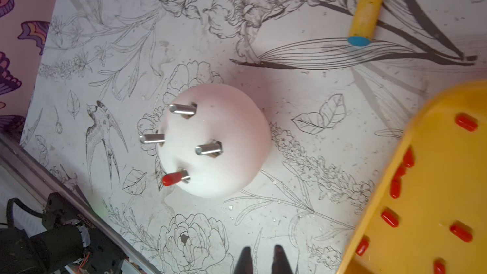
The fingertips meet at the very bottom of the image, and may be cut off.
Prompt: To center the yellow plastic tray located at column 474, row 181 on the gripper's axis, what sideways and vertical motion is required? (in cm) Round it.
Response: Move the gripper 22 cm to the right and 5 cm down.

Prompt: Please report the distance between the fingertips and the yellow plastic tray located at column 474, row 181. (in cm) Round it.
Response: Looks like 25 cm.

